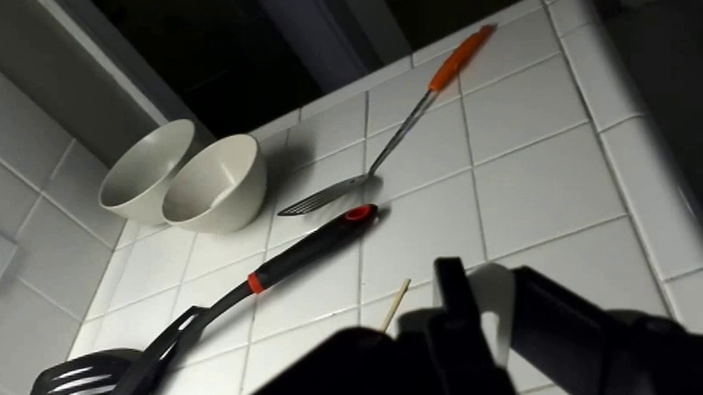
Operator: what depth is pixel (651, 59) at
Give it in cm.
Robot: It's roughly 180.9 cm from the lens.
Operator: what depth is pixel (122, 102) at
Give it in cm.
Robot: It's roughly 92.0 cm from the lens.
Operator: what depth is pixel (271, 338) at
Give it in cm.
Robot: It's roughly 52.6 cm from the lens.
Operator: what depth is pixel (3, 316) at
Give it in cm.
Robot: It's roughly 63.6 cm from the lens.
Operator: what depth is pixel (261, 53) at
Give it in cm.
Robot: It's roughly 291.0 cm from the lens.
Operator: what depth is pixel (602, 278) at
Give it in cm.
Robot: It's roughly 39.0 cm from the lens.
